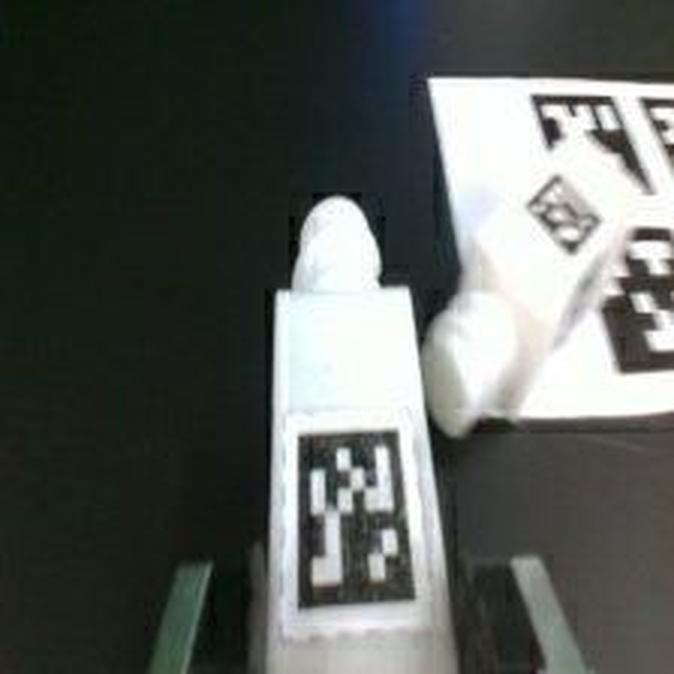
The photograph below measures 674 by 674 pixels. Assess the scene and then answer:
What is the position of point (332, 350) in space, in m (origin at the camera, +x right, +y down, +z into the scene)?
(-0.002, 0.002, 0.097)

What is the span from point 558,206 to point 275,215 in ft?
0.36

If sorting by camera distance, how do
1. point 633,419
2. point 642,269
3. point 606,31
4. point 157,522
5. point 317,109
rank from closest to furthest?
point 157,522 < point 633,419 < point 642,269 < point 317,109 < point 606,31

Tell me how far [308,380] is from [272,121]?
0.497 ft

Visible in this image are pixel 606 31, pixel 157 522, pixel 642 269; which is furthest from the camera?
pixel 606 31

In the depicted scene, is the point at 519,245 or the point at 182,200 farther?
the point at 182,200

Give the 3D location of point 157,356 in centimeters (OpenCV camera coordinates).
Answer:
(-6.6, 0.5, 17.2)

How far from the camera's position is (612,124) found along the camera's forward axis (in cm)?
24.2

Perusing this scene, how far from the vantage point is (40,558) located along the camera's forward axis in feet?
0.47

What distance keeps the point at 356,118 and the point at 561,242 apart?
0.11 m

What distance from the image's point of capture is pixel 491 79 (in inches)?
9.97

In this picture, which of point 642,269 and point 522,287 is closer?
point 522,287

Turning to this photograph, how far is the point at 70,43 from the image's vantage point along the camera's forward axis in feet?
0.82

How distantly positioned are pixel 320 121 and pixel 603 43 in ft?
0.56

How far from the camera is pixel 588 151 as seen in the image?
0.18m

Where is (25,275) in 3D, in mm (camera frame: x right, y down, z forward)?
(-122, -12, 184)

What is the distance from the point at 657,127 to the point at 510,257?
0.469ft

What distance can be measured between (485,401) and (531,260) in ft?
0.10

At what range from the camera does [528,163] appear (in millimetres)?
226

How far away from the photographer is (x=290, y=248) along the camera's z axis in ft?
0.64

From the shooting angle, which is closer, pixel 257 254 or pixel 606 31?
pixel 257 254

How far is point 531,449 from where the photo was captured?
16.5 centimetres

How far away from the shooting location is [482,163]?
22.4 centimetres
